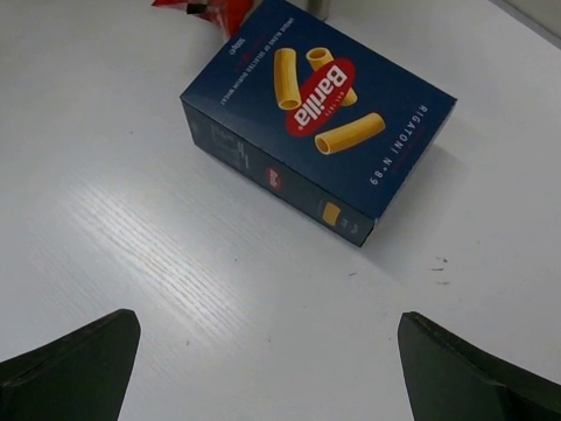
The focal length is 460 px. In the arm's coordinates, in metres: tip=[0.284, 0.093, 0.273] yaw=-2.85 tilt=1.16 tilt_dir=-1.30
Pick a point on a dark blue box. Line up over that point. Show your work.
Dark blue box: at (275, 102)
Spot straight below the gripper: (266, 370)
Error right in the picture ≈ 0.003 m
Error up in the picture ≈ 0.213 m
Picture right, in the arm's axes = (cos(yaw), sin(yaw)) = (cos(-2.85), sin(-2.85)) = (-0.958, -0.287)
Picture up, in the arm's axes = (-sin(yaw), cos(yaw)) = (0.287, -0.958)
Move = error right × picture right + error up × picture up = 0.003 × (-0.958, -0.287) + 0.213 × (0.287, -0.958) = (0.058, -0.205) m
Goal = tip + move = (0.284, 0.093) + (0.058, -0.205) = (0.342, -0.112) m
Distance to move = √(0.058² + (-0.205)²) = 0.213 m
Lined up before the move (within 0.02 m)? 0.213 ≥ 0.02, so no
